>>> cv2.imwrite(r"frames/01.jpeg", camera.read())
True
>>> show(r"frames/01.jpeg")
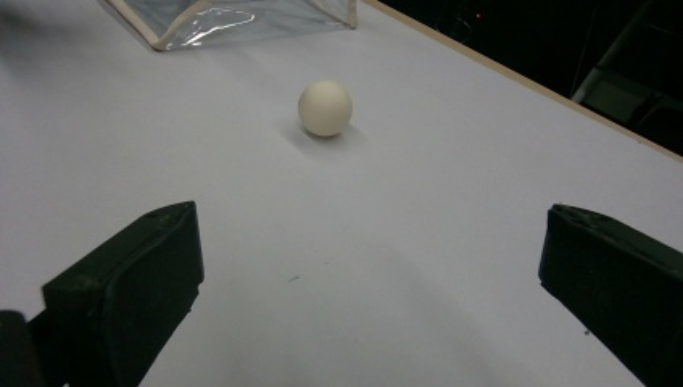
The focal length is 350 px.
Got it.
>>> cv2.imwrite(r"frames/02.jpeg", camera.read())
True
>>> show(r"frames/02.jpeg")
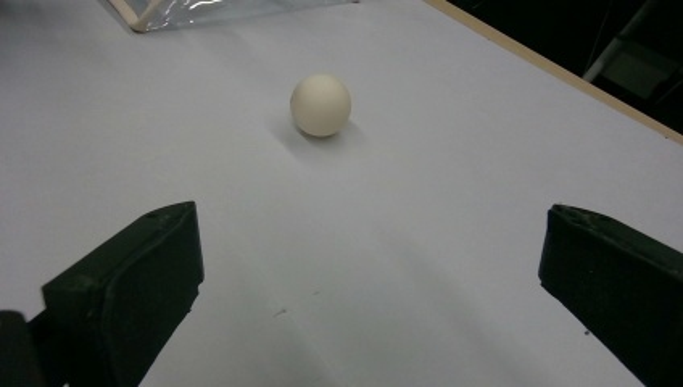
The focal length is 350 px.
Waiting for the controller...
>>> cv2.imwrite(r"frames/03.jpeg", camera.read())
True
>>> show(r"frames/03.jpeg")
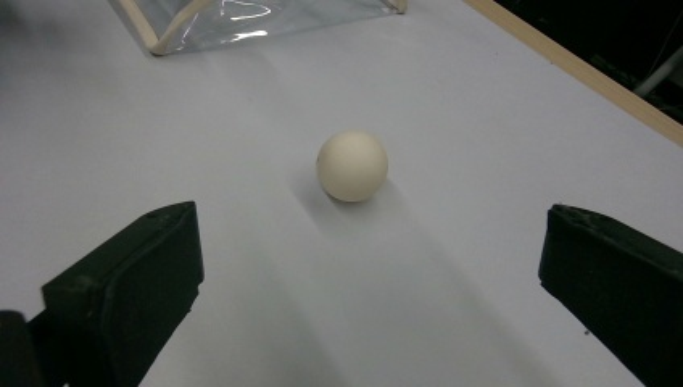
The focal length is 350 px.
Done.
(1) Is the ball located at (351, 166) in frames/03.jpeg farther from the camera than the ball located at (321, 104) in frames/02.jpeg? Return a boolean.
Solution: False
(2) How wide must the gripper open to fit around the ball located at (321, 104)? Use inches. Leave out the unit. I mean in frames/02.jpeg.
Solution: 1.5
